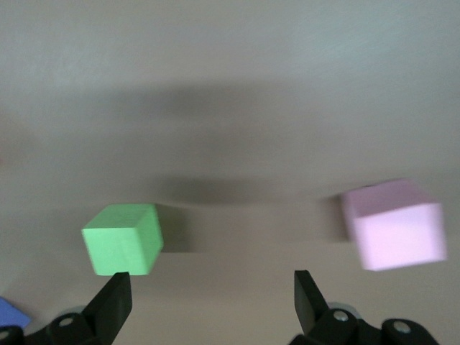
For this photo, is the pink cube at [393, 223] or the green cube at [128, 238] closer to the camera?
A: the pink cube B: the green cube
A
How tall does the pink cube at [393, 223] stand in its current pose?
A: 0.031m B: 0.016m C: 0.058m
C
